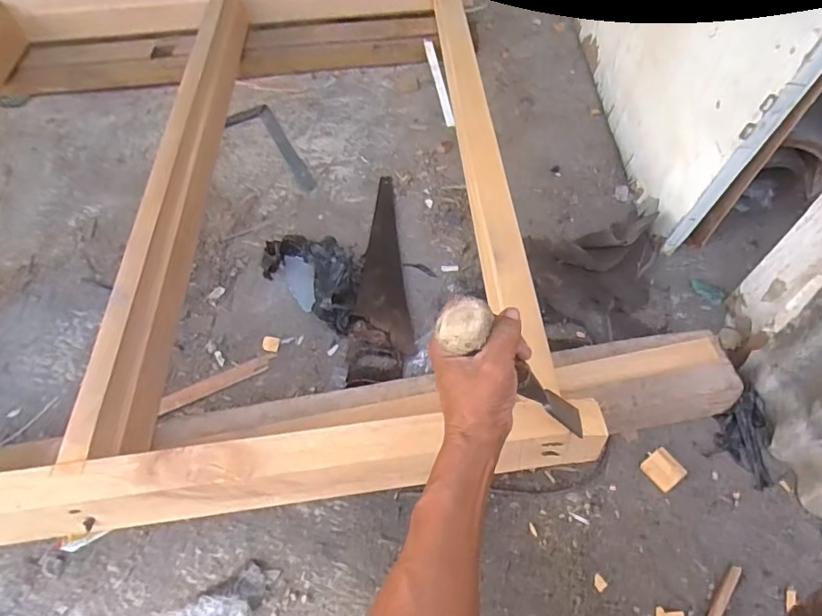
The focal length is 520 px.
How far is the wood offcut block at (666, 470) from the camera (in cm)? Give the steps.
Opposite edges: (648, 454), (678, 484)
True size: about 5.7 cm
Apparent size = sqrt((678 - 648)^2 + (484 - 454)^2) = 42 px
Depth = focal length * true size / apparent size = 520 * 5.7 / 42 = 70.6 cm
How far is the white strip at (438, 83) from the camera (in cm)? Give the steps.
Opposite edges: (426, 38), (452, 127)
True size: about 21.5 cm
Apparent size = sqrt((452 - 426)^2 + (127 - 38)^2) = 93 px
Depth = focal length * true size / apparent size = 520 * 21.5 / 93 = 120.2 cm
